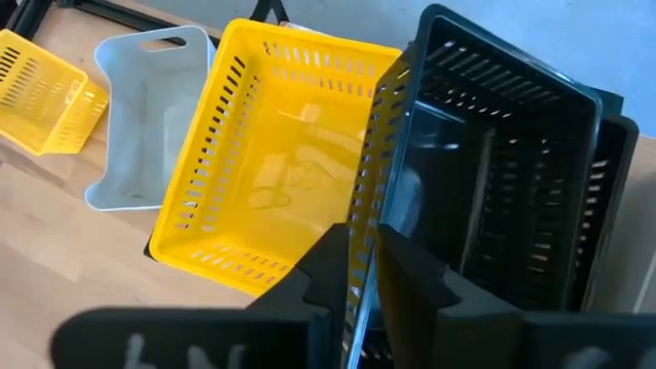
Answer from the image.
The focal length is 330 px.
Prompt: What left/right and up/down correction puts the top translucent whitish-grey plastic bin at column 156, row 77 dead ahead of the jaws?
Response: left by 0.239m, up by 0.034m

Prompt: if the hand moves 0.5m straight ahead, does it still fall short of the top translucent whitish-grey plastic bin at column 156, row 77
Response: no

